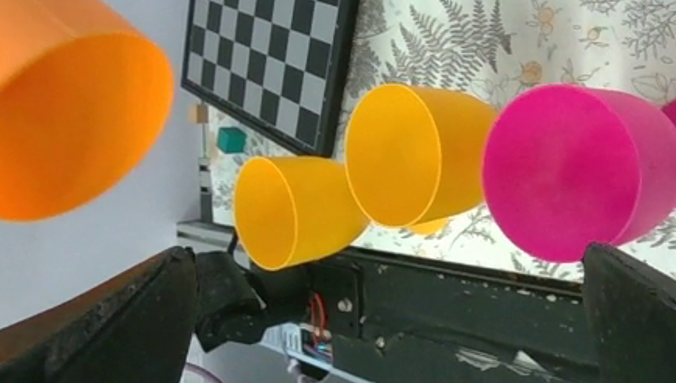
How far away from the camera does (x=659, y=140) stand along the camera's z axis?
0.287 meters

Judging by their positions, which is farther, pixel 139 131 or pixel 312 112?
pixel 312 112

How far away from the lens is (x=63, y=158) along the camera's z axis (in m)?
0.264

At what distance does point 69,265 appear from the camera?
2.976 ft

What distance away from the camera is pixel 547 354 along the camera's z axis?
1.672 feet

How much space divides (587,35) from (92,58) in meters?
0.343

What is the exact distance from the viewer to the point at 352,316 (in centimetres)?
68.0

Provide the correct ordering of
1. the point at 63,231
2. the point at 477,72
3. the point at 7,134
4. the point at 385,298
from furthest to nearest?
the point at 63,231, the point at 385,298, the point at 477,72, the point at 7,134

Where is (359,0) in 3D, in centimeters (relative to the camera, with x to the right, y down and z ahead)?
(2.1, -18.3, 64.3)

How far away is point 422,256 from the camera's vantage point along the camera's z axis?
2.002ft

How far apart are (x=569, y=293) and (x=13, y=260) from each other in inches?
26.89

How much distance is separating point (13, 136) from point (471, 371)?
426 mm

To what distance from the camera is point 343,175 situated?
51.0cm

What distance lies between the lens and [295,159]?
0.498 metres

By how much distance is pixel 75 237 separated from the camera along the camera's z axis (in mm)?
910

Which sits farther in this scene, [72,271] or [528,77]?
[72,271]

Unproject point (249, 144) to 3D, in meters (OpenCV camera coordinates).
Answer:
(-0.104, -0.058, 0.820)

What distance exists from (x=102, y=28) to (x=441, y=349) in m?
0.449

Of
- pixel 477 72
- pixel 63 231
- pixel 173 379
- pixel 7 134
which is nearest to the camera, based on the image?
pixel 173 379

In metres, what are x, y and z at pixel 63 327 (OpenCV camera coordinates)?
(-0.038, 0.019, 0.097)

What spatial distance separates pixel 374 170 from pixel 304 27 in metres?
0.309

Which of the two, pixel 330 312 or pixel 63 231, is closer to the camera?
pixel 330 312

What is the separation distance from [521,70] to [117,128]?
0.335m
